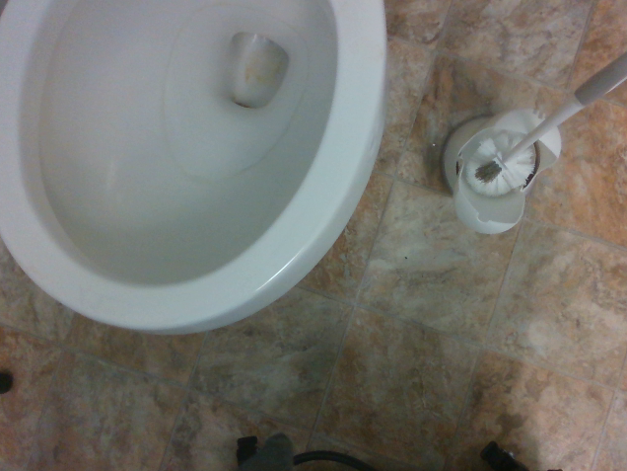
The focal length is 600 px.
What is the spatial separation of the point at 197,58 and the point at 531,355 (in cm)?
60.3

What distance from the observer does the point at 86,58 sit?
61.8 centimetres

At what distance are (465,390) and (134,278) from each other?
20.55 inches

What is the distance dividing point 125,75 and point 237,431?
51.4cm

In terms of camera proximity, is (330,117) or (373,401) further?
(373,401)

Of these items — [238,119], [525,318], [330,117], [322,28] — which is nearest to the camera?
[330,117]

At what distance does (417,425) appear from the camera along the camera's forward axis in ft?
2.817

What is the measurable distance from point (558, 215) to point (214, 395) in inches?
21.93

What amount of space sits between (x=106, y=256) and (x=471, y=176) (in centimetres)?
44.6

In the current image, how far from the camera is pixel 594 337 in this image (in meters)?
0.851

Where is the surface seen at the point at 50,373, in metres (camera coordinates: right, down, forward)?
(-0.384, 0.202, 0.886)

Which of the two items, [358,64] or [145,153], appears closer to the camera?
[358,64]

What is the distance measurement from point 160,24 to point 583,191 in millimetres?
610

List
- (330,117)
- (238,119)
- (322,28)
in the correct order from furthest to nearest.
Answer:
1. (238,119)
2. (322,28)
3. (330,117)

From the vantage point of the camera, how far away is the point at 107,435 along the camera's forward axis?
88.2 cm

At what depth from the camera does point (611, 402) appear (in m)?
0.848

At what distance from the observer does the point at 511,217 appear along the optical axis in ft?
2.372

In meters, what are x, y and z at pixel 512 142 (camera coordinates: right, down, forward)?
(0.237, -0.111, 0.716)

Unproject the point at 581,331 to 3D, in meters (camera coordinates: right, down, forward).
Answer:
(0.377, 0.135, 0.852)

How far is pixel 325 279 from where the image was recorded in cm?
86.9

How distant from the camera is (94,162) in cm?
63.3

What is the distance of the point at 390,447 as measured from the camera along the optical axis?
86.0 centimetres

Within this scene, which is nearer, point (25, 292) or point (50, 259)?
point (50, 259)
